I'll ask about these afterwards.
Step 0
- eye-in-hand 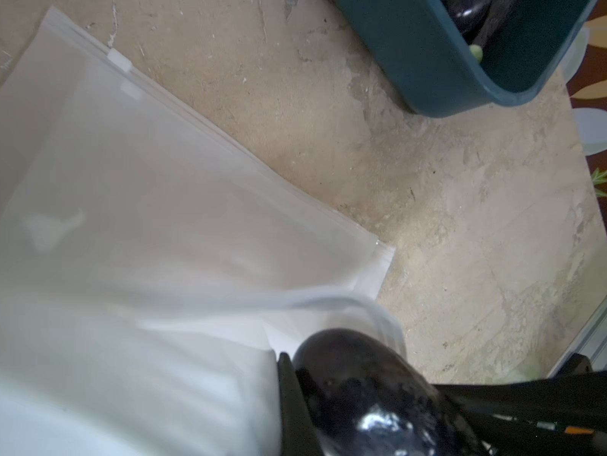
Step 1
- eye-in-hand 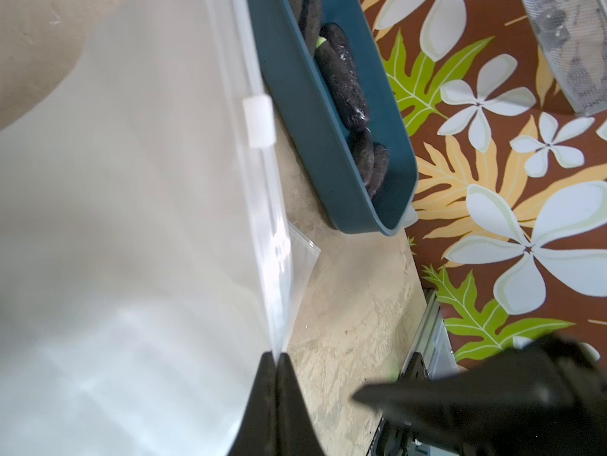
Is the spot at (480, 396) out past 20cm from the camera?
no
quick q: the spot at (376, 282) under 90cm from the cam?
yes
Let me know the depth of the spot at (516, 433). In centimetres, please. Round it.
about 13cm
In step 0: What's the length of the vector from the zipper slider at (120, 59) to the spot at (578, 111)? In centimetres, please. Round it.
about 59cm
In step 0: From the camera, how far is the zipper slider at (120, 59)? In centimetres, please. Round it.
about 15cm
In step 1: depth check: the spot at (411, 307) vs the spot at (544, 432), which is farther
the spot at (411, 307)
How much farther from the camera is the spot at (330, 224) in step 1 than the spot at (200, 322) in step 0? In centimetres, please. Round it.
19cm
